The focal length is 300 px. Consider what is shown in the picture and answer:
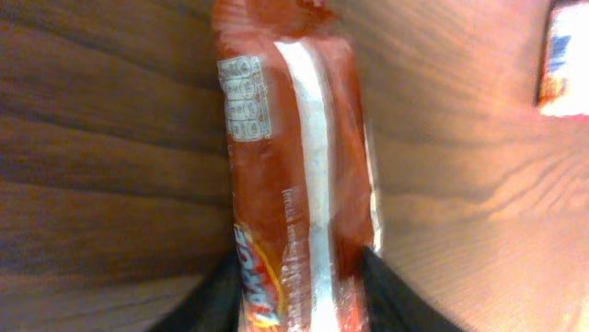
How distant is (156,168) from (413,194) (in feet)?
0.407

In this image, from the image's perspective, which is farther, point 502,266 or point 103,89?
point 502,266

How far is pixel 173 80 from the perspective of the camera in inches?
3.14

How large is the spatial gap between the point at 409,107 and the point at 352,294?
0.091m

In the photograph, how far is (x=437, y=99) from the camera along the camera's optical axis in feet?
0.504

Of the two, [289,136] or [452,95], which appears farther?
[452,95]

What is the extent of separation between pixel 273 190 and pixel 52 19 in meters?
0.062

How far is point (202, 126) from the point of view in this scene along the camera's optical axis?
0.086m

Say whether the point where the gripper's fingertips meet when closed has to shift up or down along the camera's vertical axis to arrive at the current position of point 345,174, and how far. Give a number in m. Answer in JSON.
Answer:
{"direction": "up", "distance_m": 0.032}

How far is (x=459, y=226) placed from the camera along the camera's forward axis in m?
0.189

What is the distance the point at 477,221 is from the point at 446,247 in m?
0.039

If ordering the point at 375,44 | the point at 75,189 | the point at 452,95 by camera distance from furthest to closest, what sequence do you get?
the point at 452,95 → the point at 375,44 → the point at 75,189

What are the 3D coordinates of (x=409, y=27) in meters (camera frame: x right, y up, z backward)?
(0.053, 0.061, -0.132)

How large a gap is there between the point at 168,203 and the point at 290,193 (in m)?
0.035

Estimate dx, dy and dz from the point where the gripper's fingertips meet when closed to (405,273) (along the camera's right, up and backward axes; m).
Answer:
(0.061, -0.023, -0.065)

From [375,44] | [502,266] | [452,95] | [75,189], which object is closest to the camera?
[75,189]

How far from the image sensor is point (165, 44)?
0.254ft

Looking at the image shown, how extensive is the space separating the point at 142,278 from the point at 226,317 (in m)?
0.029

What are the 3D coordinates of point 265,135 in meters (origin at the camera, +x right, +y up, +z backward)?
(-0.007, 0.008, -0.076)

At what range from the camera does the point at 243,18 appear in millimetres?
82

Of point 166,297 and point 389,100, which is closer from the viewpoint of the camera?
point 166,297

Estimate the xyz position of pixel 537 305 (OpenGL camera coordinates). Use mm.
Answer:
(270, -154, -324)

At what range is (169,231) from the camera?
8.5cm

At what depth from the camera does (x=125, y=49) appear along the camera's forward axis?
2.86 inches

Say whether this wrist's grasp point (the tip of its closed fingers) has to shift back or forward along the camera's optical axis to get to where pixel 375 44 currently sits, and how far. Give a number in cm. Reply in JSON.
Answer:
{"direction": "forward", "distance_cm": 2.7}

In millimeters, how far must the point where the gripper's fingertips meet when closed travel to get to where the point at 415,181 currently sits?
90

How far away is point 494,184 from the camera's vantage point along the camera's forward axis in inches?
8.31
